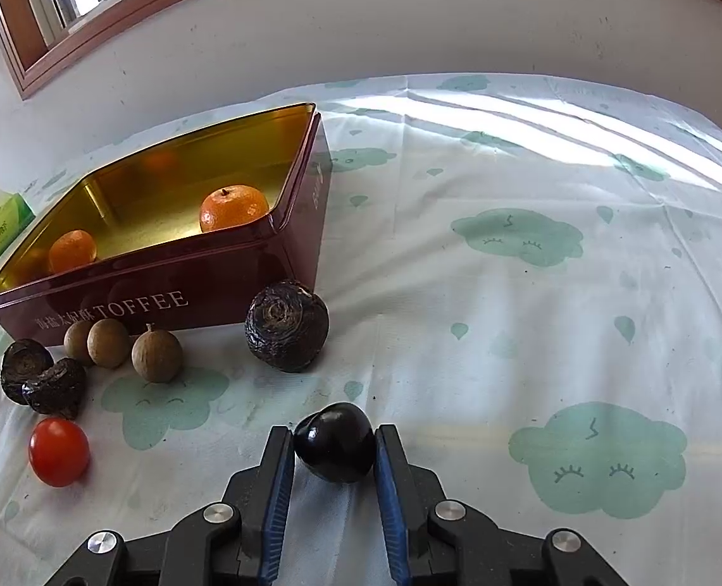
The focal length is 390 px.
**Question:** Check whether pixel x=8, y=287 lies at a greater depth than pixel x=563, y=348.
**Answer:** Yes.

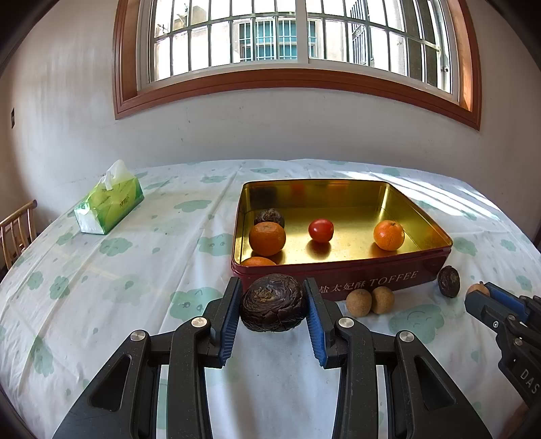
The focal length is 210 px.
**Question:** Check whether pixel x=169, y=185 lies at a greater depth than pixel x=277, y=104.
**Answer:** No.

